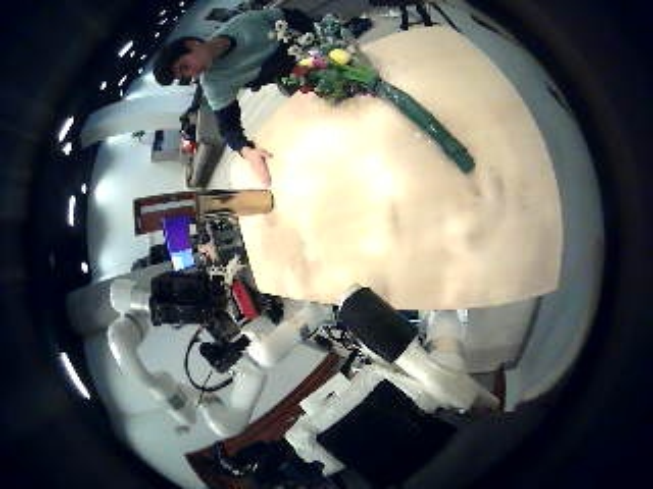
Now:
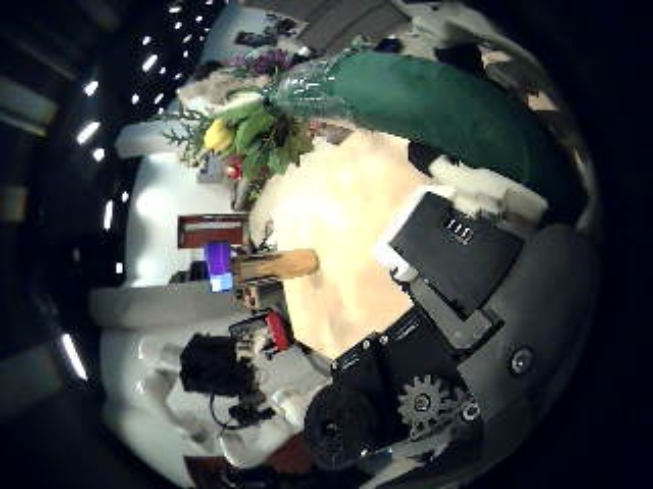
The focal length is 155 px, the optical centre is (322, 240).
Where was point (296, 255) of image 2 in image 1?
[251, 194]
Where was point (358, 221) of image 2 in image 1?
[305, 155]
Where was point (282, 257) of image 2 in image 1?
[237, 194]
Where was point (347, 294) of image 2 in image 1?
[301, 224]
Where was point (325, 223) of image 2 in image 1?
[278, 165]
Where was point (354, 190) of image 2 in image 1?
[301, 131]
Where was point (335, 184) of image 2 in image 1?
[286, 129]
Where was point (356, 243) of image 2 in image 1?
[304, 174]
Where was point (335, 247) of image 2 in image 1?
[287, 184]
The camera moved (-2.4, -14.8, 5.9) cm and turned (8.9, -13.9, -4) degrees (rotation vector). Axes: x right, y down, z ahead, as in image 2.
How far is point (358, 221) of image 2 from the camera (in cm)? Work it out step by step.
In image 1: (305, 155)
Lens distortion: too large to triangulate
Estimated depth ≈ 44.4 cm
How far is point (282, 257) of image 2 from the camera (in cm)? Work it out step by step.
In image 1: (237, 194)
Lens distortion: too large to triangulate
Estimated depth ≈ 48.4 cm
